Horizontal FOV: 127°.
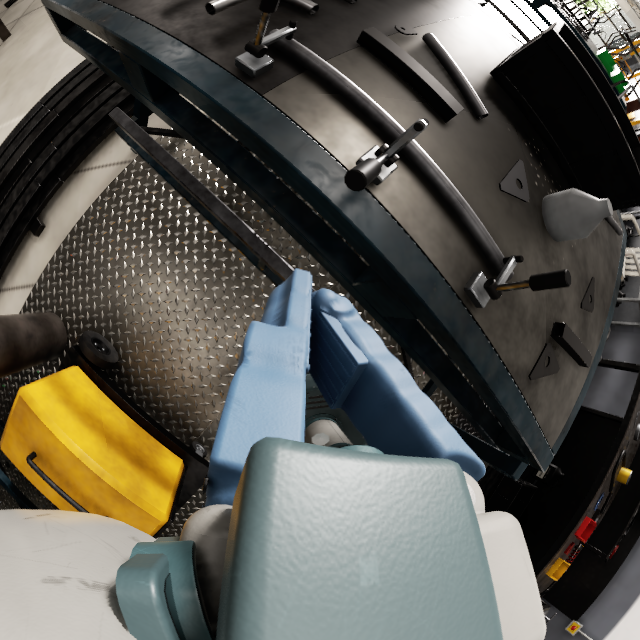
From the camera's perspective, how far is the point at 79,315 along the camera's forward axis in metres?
1.001

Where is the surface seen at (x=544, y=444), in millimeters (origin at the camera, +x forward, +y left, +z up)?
(465, -504, -280)

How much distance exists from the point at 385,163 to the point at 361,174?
0.108 metres

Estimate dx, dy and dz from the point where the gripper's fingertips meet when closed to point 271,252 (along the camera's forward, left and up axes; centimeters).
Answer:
(60.6, 12.3, 17.2)

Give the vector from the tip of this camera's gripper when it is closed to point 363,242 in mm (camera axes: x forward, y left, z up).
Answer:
(185, -60, 83)

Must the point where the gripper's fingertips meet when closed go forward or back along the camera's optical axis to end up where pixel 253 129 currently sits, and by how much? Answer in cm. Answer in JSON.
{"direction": "forward", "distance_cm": 13.1}

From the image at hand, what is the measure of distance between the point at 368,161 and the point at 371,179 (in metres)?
0.023

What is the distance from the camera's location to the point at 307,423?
1.092 m

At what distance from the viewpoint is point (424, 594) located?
19mm

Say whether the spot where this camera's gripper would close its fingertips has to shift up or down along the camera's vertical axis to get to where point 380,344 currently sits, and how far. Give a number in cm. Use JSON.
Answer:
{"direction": "down", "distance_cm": 2.0}

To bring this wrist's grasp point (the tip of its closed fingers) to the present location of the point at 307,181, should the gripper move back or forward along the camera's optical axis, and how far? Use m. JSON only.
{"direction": "forward", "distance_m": 0.154}

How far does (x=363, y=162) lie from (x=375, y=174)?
0.015 m

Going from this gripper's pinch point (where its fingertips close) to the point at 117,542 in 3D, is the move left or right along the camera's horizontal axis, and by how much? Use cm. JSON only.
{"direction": "left", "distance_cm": 2.8}

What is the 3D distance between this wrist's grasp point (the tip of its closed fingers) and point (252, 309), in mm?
1104

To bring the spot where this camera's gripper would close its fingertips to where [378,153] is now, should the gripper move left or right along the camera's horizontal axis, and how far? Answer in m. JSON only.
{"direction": "right", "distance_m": 0.074}

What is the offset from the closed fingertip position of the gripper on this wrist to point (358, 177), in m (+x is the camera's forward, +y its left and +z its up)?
(0.061, -0.039, 0.104)

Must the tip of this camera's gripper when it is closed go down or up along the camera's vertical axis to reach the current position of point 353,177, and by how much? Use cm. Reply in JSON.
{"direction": "up", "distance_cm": 10.5}

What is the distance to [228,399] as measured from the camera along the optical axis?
0.212 feet

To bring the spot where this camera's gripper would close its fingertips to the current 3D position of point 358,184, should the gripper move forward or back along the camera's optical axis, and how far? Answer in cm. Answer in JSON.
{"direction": "forward", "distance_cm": 6.5}

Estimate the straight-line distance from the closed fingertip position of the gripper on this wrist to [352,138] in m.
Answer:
0.277
